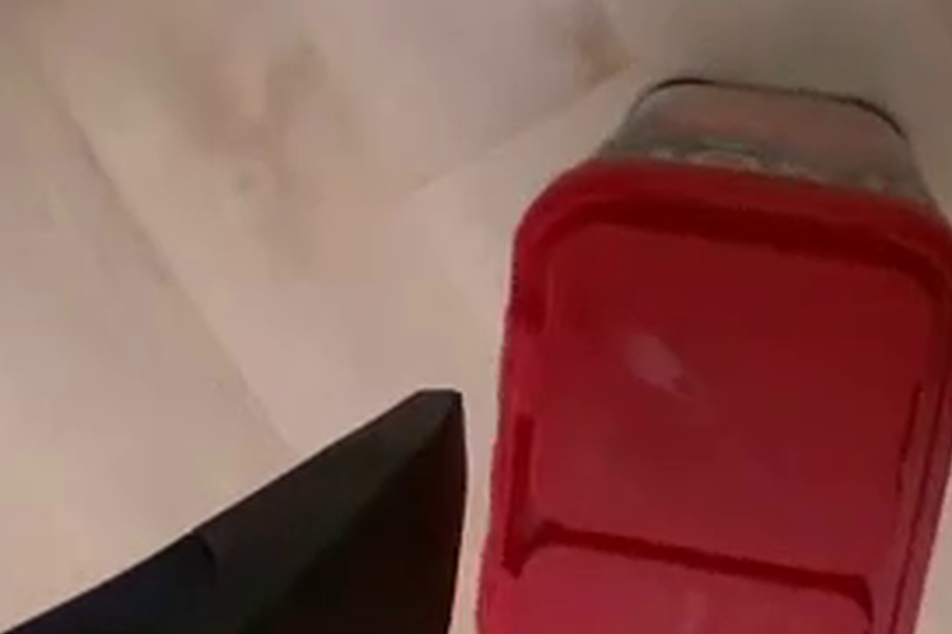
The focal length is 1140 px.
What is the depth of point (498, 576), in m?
0.122
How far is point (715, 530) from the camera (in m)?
0.118
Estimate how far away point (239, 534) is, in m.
0.072
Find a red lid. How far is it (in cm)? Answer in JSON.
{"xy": [743, 320], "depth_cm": 11.2}
